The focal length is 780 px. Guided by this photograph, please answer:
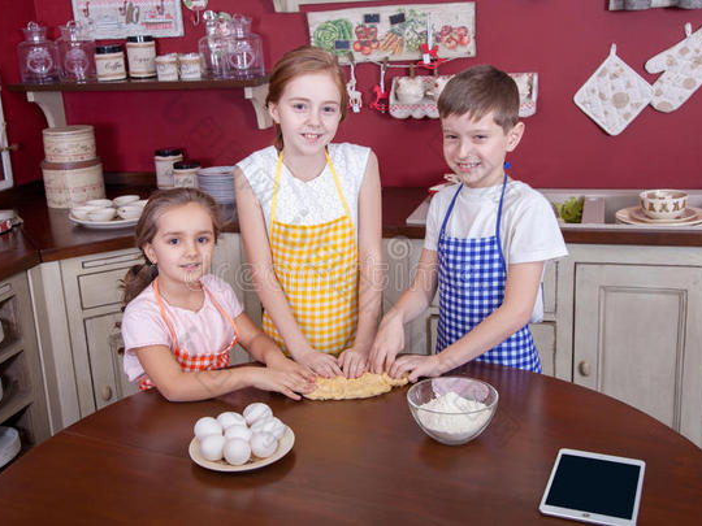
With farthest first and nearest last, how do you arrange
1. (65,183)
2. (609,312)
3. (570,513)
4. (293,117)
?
(65,183)
(609,312)
(293,117)
(570,513)

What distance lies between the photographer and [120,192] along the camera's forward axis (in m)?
3.01

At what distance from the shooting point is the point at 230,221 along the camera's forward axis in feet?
8.12

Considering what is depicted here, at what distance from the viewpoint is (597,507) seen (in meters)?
1.05

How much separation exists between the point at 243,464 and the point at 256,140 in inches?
79.3

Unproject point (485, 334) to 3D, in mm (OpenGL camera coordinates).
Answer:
(260, -138, -1514)

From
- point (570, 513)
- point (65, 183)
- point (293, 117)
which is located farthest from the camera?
point (65, 183)

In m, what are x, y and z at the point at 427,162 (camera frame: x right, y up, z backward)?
(0.28, 0.37, -2.85)

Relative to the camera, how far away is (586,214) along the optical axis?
2.45 meters

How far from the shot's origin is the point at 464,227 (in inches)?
67.1

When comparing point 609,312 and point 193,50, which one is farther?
point 193,50

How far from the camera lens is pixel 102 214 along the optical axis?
8.25 feet

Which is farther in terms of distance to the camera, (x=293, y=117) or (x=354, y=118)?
(x=354, y=118)

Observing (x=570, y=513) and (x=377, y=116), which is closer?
(x=570, y=513)

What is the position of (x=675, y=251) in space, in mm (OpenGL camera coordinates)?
(910, 33, -2205)

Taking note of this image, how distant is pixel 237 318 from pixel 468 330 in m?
0.51

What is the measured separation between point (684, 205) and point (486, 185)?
3.15 ft

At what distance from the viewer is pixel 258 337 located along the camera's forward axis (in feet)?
5.48

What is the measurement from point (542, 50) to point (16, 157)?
1987 millimetres

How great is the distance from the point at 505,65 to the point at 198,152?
1223mm

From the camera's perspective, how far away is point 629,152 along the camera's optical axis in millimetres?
2662

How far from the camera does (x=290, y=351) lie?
5.57 feet

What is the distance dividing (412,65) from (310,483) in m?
1.92
